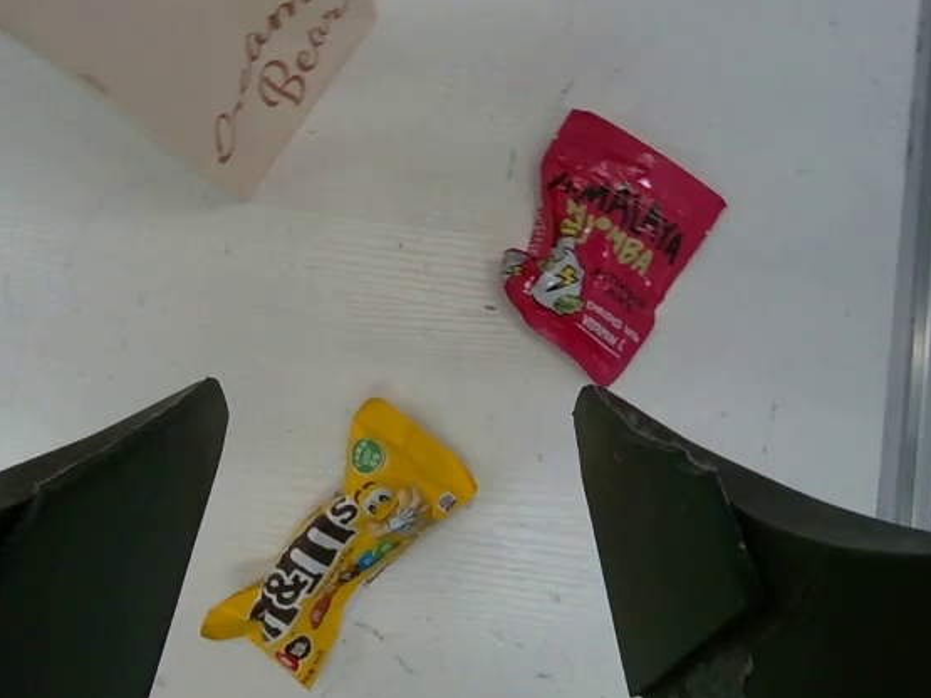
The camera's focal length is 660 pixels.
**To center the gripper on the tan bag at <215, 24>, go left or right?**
Should be left.

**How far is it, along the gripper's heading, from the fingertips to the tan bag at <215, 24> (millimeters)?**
That'd be 129 mm.

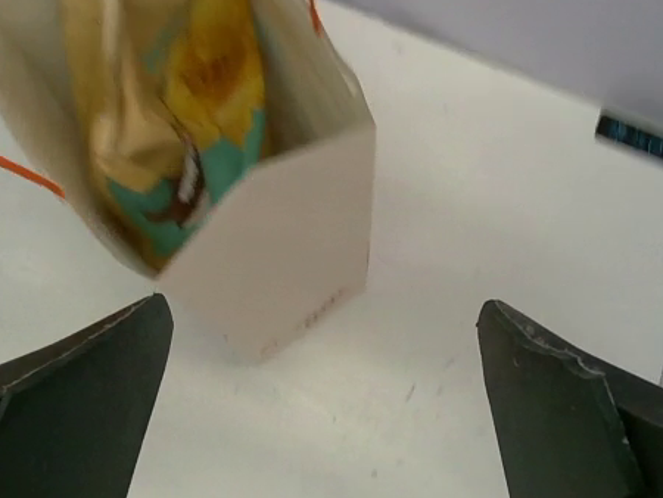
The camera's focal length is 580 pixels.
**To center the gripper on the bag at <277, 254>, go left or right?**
Should be left.

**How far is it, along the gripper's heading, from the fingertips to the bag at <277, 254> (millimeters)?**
That'd be 102 mm.

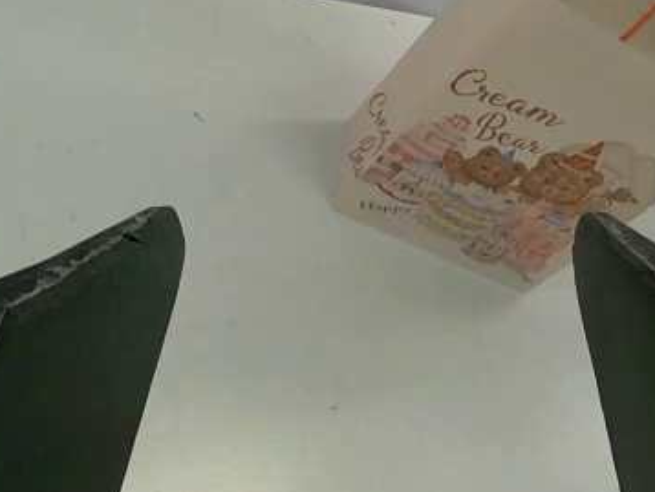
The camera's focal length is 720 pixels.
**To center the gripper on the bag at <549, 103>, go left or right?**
Should be right.

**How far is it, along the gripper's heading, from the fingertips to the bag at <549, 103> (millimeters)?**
That'd be 261 mm.

